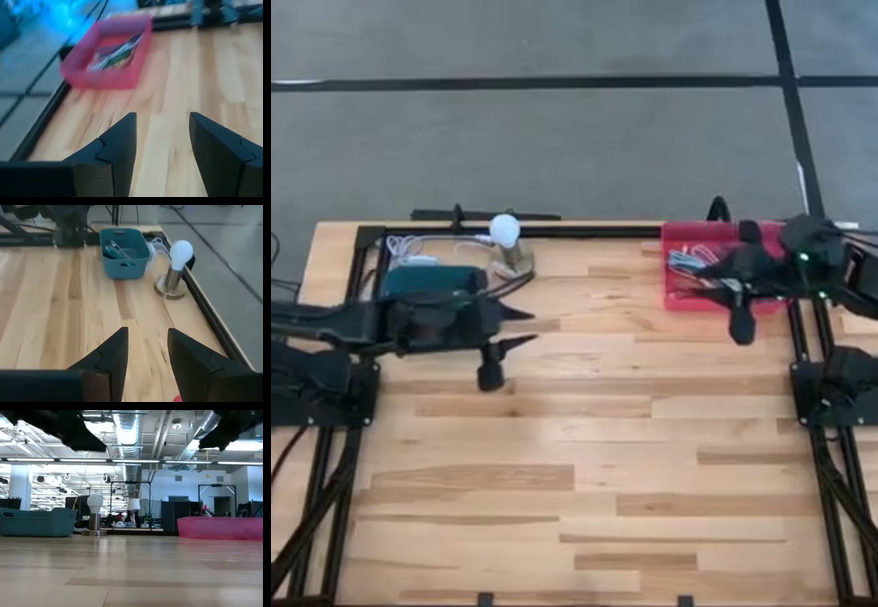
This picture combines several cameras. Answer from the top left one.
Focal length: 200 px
- the pink bin at pixel [102, 76] depth along approach from fingertips (m): 0.328
- the pink bin at pixel [102, 76] sideways correction (m): left: 0.109
